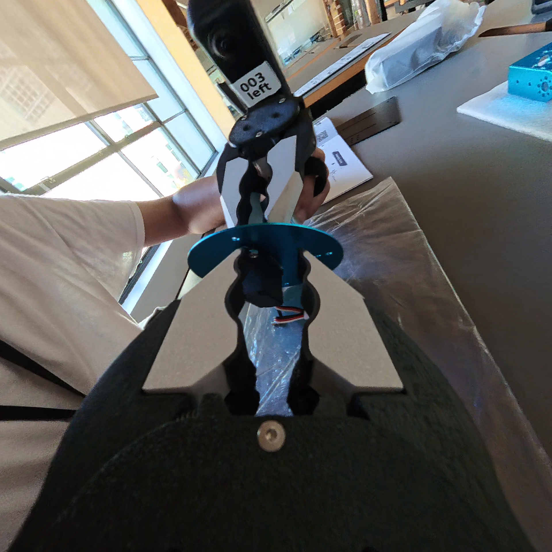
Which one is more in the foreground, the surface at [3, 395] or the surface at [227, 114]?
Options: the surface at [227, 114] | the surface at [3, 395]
the surface at [3, 395]

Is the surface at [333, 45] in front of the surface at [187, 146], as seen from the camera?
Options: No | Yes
Yes

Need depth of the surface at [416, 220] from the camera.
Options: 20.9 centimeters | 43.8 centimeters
20.9 centimeters

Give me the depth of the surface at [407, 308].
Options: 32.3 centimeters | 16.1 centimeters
16.1 centimeters

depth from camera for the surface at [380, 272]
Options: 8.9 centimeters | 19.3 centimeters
19.3 centimeters

